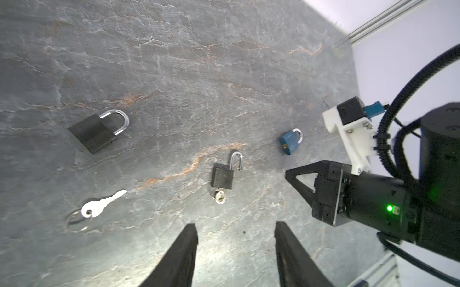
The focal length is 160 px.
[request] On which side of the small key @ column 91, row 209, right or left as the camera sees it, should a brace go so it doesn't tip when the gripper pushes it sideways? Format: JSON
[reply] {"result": "left"}
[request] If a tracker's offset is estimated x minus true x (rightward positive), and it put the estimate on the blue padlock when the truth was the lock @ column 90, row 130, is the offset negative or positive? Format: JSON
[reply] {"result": "positive"}
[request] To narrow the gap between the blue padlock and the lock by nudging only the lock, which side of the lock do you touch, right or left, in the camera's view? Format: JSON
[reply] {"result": "left"}
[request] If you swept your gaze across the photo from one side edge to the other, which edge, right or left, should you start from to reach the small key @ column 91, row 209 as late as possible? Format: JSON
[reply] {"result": "right"}
